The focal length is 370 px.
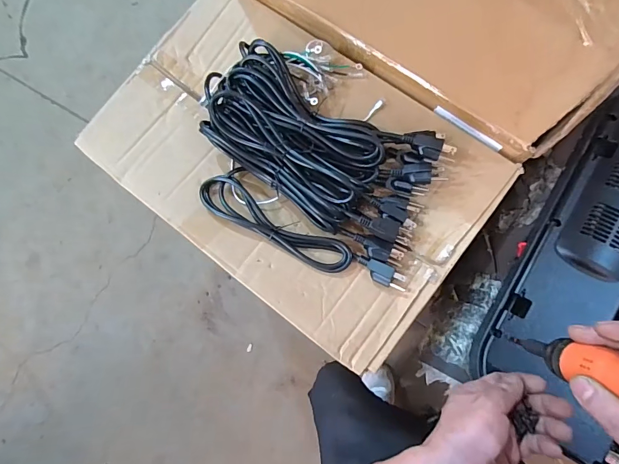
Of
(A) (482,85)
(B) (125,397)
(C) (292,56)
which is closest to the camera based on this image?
(A) (482,85)

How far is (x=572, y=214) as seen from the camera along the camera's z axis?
0.480 metres

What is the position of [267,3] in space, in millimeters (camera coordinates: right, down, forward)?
(-63, -342, 562)

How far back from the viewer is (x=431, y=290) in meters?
0.472

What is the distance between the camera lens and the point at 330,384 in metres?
0.871

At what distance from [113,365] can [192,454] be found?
18.03 inches

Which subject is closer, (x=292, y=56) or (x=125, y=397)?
(x=292, y=56)

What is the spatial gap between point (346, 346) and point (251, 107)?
0.334 meters

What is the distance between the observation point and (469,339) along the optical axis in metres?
0.510

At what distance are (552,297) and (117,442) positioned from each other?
153.3 cm

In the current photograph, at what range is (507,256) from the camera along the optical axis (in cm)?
53.1

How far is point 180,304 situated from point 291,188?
111.8 centimetres

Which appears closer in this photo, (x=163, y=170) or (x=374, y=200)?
(x=374, y=200)

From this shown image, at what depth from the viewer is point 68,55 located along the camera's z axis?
164.8 centimetres

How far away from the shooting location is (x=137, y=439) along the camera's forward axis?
138.4cm

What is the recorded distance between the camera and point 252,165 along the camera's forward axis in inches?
19.62

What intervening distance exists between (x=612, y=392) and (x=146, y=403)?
1499 mm

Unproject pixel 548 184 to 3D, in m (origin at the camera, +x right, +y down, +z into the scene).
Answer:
(0.338, -0.067, 0.538)

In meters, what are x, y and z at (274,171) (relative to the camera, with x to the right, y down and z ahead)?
(-0.046, -0.079, 0.488)

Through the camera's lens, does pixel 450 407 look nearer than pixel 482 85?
Yes

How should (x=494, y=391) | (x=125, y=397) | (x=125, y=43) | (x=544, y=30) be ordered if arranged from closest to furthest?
(x=544, y=30) → (x=494, y=391) → (x=125, y=397) → (x=125, y=43)

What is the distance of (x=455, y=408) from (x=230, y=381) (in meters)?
1.182

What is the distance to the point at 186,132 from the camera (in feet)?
1.820
